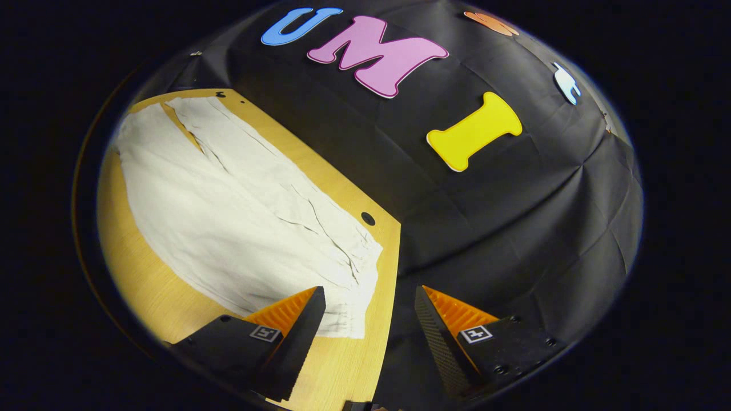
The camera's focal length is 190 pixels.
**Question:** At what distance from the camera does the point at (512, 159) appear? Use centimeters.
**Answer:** In this image, the depth of the point at (512, 159) is roughly 40.2 centimeters.

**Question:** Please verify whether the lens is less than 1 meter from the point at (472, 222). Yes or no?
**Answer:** Yes.

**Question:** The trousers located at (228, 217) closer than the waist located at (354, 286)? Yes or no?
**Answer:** Yes.

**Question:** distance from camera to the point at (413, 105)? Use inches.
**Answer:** From the viewpoint of this photo, the point at (413, 105) is 16.1 inches away.

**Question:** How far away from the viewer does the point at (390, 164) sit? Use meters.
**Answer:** From the lens, the point at (390, 164) is about 0.545 meters away.

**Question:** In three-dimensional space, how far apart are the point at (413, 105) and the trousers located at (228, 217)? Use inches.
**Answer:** The trousers located at (228, 217) lies at a distance from the point at (413, 105) of about 20.0 inches.

